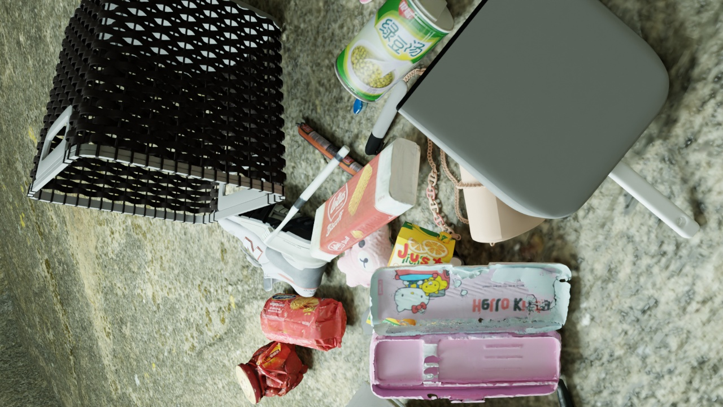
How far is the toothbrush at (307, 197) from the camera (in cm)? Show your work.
Edges: (348, 147), (264, 243)
Physical size parallel to the image plane ≈ 17.1 cm
Apparent size = √((348 − 264)² + (243 − 147)²) = 128 px
Focal length ≈ 520 px
Distance from the camera = focal length × physical size ÷ apparent size = 520 × 17.1 ÷ 128 = 69.5 cm
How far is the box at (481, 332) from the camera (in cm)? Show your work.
Edges: (367, 318), (567, 318)
Physical size parallel to the image plane ≈ 20.6 cm
Apparent size = 567 − 367 = 200 px
Distance from the camera = focal length × physical size ÷ apparent size = 520 × 20.6 ÷ 200 = 53.6 cm
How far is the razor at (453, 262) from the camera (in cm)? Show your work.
Edges: (362, 327), (457, 255)
Physical size parallel to the image plane ≈ 14.4 cm
Apparent size = √((457 − 362)² + (327 − 255)²) = 119 px
Distance from the camera = focal length × physical size ÷ apparent size = 520 × 14.4 ÷ 119 = 62.9 cm
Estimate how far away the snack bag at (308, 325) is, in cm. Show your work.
Edges: (260, 312), (345, 329)
Physical size parallel to the image plane ≈ 13.5 cm
Apparent size = √((345 − 260)² + (329 − 312)²) = 87 px
Distance from the camera = focal length × physical size ÷ apparent size = 520 × 13.5 ÷ 87 = 80.7 cm
